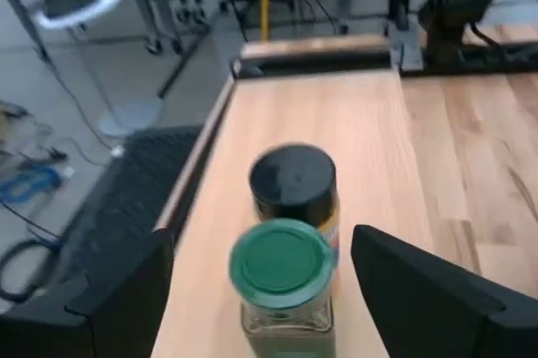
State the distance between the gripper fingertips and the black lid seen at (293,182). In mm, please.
roughly 76 mm
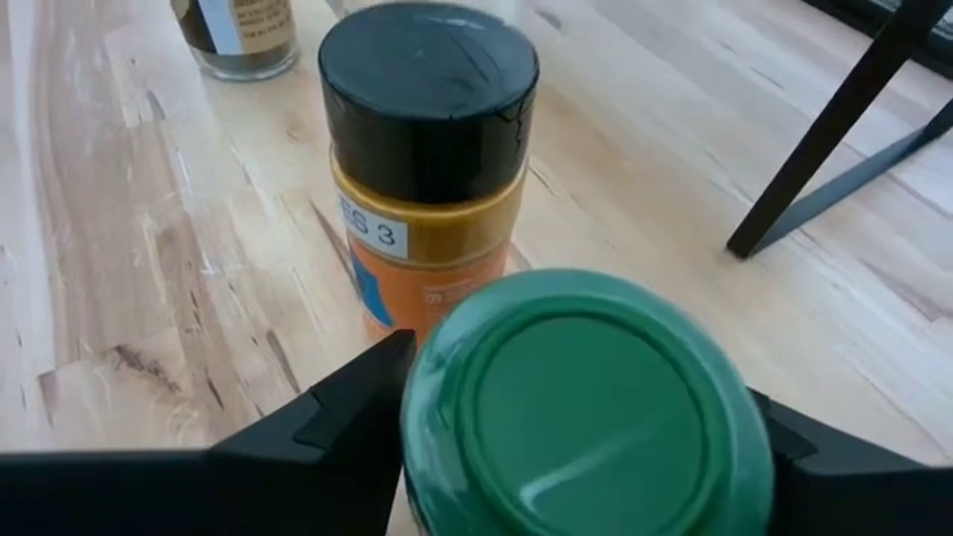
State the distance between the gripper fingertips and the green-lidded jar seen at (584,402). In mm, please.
roughly 48 mm
